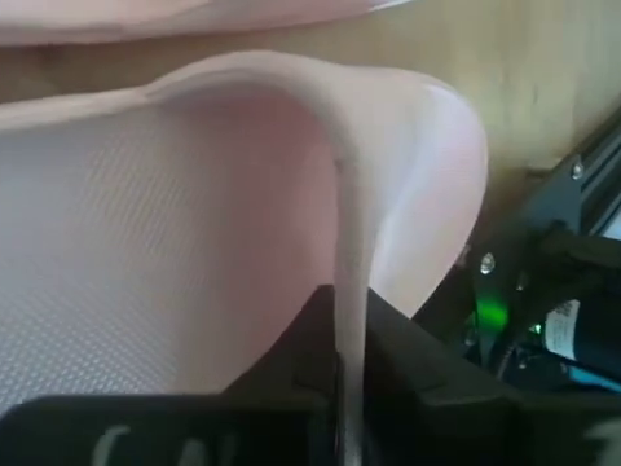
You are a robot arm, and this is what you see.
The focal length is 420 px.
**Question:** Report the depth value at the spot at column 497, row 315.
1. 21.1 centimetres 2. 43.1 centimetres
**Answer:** 1

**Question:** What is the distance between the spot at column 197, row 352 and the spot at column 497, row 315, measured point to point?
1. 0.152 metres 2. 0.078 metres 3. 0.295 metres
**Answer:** 1

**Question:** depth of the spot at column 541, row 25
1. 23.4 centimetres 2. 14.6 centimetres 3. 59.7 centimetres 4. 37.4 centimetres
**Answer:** 1

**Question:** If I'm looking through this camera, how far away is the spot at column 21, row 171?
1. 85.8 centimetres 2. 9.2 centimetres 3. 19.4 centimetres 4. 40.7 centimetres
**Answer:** 2

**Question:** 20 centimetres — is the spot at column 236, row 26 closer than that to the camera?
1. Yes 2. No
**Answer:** 1

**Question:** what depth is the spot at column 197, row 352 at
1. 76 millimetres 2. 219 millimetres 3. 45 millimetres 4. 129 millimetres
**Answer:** 4

